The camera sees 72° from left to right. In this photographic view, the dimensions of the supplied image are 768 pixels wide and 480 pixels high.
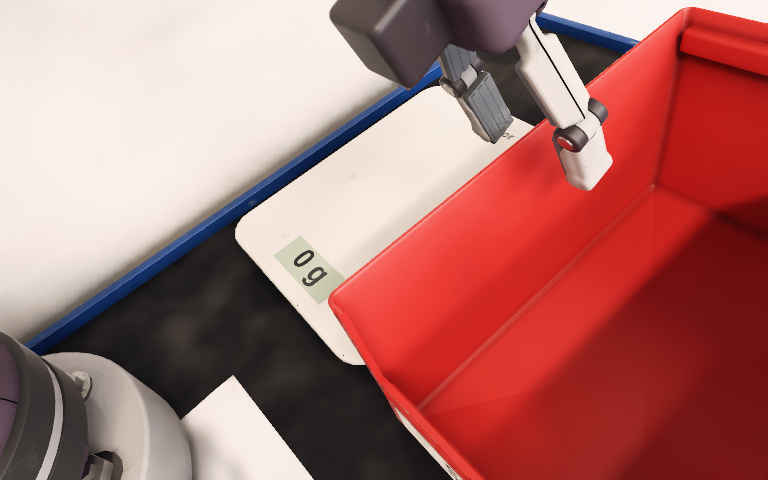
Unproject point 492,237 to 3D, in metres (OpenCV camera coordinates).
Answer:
(0.052, -0.001, 0.251)

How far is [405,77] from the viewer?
0.493 feet

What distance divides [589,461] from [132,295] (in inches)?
13.09

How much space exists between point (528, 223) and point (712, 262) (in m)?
0.124

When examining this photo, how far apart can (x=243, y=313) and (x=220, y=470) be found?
4.12 inches

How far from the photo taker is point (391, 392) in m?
0.229

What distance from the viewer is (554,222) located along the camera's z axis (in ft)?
0.936

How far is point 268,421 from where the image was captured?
30.8cm

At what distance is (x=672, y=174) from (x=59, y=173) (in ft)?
1.305

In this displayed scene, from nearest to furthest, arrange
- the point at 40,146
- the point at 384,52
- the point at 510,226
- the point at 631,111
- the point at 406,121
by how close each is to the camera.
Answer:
the point at 384,52 < the point at 510,226 < the point at 631,111 < the point at 40,146 < the point at 406,121

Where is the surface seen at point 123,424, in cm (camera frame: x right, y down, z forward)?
(-13.7, 9.7, 27.6)

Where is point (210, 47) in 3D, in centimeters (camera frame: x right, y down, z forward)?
(-12.2, -13.5, 36.8)

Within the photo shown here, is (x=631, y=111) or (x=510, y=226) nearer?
(x=510, y=226)

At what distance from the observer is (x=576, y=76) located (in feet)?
0.576

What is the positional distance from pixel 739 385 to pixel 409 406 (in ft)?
0.553

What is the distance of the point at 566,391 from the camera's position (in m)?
0.276

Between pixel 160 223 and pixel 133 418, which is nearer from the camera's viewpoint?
pixel 133 418

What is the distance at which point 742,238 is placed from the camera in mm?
309

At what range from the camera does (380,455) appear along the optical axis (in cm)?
28.1

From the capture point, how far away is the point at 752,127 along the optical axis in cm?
27.3

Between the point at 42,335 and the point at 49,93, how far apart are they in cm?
17.5

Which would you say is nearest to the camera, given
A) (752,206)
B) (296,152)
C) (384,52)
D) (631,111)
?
(384,52)

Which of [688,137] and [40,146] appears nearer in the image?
[688,137]
